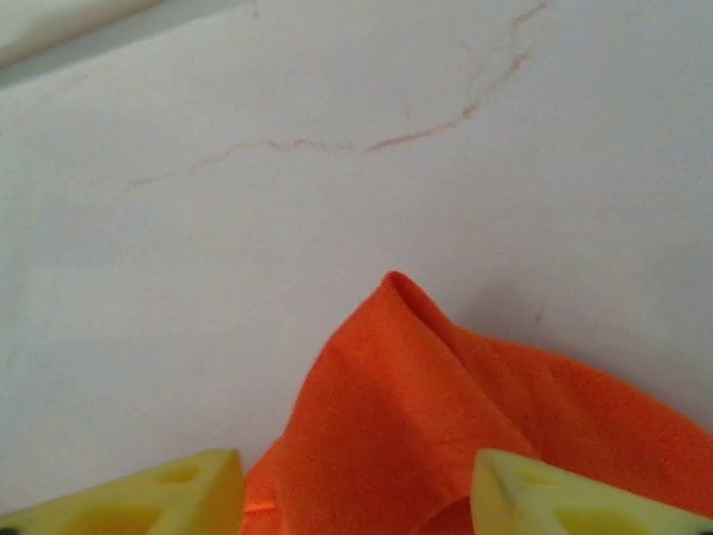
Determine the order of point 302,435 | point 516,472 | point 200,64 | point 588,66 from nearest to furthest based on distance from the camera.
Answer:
point 516,472 < point 302,435 < point 588,66 < point 200,64

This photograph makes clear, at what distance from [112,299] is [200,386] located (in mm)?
76

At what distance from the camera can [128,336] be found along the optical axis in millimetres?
259

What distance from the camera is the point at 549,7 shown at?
0.156 meters

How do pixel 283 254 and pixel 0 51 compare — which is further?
pixel 0 51

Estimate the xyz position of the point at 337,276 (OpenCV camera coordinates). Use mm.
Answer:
(-7, 4, 193)

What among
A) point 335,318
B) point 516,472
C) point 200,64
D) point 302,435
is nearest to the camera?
point 516,472

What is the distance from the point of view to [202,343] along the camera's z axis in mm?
230

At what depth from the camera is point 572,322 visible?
0.490 ft

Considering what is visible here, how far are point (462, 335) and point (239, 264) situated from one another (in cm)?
11.2

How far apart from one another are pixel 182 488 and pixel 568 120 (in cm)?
13.8

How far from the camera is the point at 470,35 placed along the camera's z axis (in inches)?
6.65

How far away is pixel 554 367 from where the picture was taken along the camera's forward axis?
13.6cm

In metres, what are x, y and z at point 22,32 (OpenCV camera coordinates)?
(-0.200, -0.140, 0.313)

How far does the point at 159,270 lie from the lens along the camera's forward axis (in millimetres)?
247

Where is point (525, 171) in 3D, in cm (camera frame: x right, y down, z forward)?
(5.1, -2.9, 15.8)

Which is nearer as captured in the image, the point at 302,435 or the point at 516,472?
the point at 516,472

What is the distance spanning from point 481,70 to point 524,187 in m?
0.040

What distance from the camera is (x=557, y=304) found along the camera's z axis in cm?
15.2

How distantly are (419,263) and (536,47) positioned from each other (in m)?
0.074

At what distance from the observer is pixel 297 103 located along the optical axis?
0.676ft

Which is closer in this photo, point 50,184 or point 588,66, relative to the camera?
point 588,66

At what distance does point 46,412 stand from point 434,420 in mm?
277
